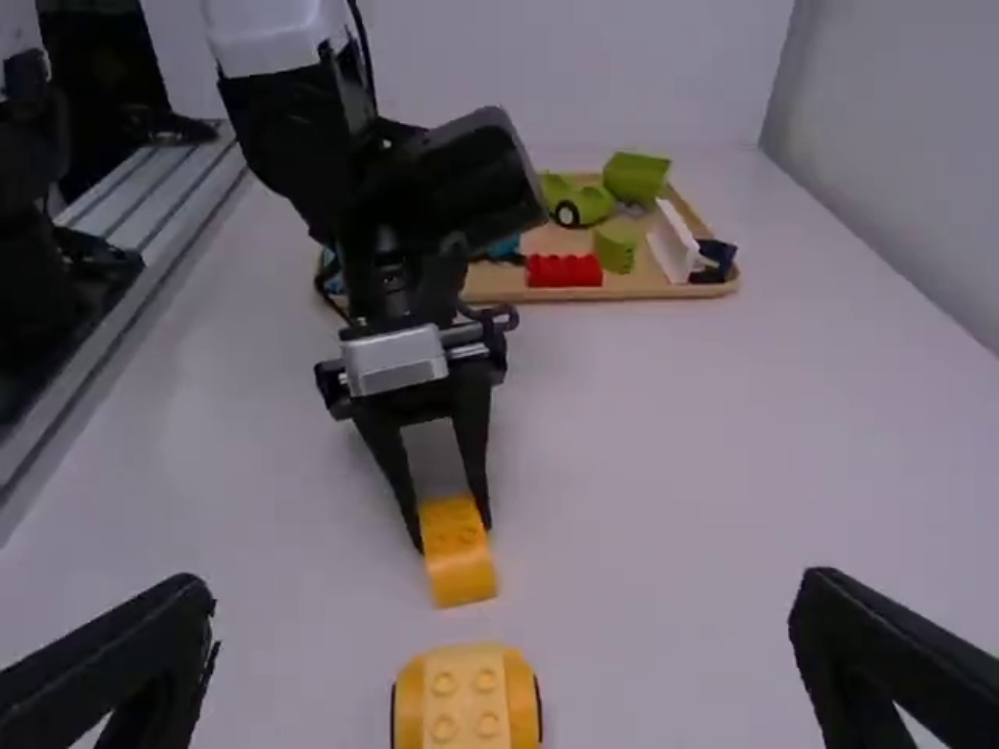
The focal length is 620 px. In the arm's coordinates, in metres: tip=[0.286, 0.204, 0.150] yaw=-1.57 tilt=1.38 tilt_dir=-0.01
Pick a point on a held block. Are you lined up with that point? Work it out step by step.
Held block: pixel (456, 553)
Where the gripper would land if lowered vertically: below the image
Error right in the image ≈ -0.019 m
Error up in the image ≈ 0.136 m
Image right, in the arm's axes = (cos(yaw), sin(yaw)) = (cos(-1.57), sin(-1.57)) = (0.001, -1.000)
Image up, in the arm's axes = (-sin(yaw), cos(yaw)) = (1.000, 0.001)
Move = error right · image right + error up · image up = -0.019 · (0.001, -1.000) + 0.136 · (1.000, 0.001) = (0.136, 0.019) m
Target = tip + move = (0.286, 0.204) + (0.136, 0.019) = (0.422, 0.223) m
Length of the move = √(0.136² + 0.019²) = 0.137 m
Lined up (within 0.02 m)? 0.137 ≥ 0.02, so no
